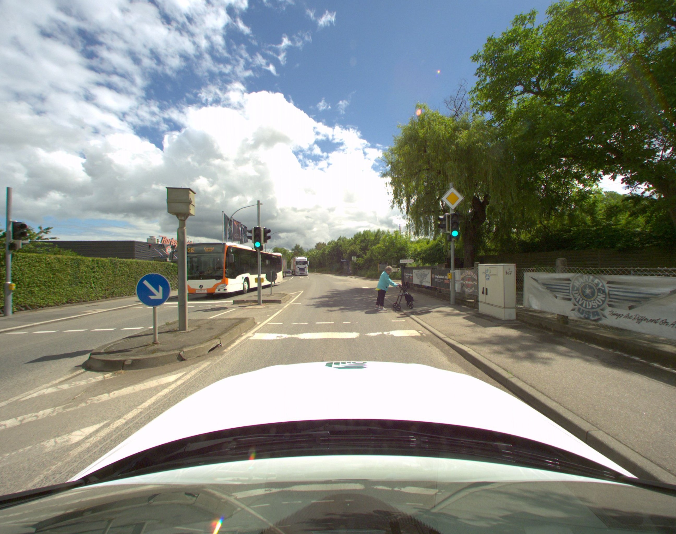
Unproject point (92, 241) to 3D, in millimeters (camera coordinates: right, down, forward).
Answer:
(-24363, -2295, 24607)

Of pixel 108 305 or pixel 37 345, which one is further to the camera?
pixel 108 305

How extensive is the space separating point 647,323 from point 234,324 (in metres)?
7.38

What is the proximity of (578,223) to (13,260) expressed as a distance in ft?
91.4

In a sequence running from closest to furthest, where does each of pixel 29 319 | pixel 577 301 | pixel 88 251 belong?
1. pixel 577 301
2. pixel 29 319
3. pixel 88 251

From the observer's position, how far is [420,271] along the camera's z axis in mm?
13470

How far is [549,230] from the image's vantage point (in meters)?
17.9

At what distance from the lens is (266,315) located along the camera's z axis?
807cm

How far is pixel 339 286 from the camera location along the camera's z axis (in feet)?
64.6

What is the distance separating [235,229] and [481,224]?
91.2ft

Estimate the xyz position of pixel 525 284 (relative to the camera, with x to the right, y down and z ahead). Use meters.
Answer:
(4.26, 0.44, 5.88)

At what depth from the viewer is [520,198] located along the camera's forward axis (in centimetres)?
1447

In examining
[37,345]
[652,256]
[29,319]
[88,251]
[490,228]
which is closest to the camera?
[37,345]

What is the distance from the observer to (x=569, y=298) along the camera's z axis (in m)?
4.76

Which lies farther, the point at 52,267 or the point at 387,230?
the point at 387,230

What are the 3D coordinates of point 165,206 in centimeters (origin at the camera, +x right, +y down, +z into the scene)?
(-343, -112, 488)

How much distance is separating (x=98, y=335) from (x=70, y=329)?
1.55 meters

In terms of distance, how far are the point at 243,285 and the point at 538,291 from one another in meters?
14.2

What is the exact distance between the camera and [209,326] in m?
5.97

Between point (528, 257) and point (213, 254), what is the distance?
19565 mm

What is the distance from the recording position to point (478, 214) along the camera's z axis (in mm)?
18795

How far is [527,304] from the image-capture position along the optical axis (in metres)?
5.77

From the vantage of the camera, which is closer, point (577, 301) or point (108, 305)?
point (577, 301)
